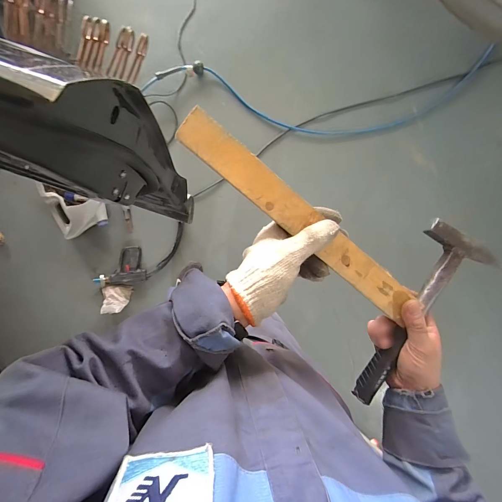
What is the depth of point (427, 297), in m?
0.386
